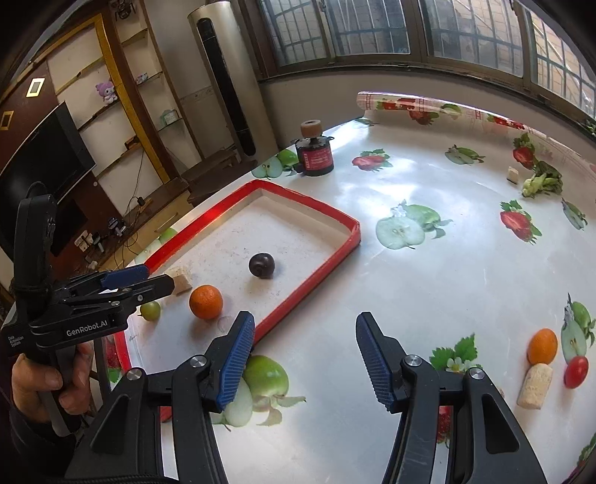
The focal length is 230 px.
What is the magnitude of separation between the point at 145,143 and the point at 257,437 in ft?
6.884

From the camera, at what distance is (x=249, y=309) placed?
0.225 meters

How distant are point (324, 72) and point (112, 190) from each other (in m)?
1.928

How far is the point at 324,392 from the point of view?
15.4cm

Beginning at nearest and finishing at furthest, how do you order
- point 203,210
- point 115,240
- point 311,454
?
point 311,454 → point 203,210 → point 115,240

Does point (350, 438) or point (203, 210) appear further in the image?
point (203, 210)

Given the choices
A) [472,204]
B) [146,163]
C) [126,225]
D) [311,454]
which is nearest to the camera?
[311,454]

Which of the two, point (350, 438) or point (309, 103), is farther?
point (309, 103)

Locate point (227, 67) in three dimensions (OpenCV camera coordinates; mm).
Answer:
(-548, -1360, 1340)

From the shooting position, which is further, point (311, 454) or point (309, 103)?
point (309, 103)

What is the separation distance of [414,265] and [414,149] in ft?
0.944

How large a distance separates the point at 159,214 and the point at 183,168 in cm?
57.9

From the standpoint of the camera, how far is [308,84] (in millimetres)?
1455

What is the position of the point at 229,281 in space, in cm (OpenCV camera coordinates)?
(-8.0, 4.5, 25.7)

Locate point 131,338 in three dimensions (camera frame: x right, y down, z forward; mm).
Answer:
(-222, 123, 226)

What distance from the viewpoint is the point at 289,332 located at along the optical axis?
199 mm

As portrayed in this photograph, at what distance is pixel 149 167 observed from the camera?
5.468 ft

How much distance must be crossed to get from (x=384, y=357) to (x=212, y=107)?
2.307 m

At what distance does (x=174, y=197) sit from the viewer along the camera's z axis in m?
1.563

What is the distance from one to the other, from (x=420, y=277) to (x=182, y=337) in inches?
10.22

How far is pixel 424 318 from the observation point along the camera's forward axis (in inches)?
6.85

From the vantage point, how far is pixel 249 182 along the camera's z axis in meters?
0.353

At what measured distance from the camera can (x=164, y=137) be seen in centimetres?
159.9
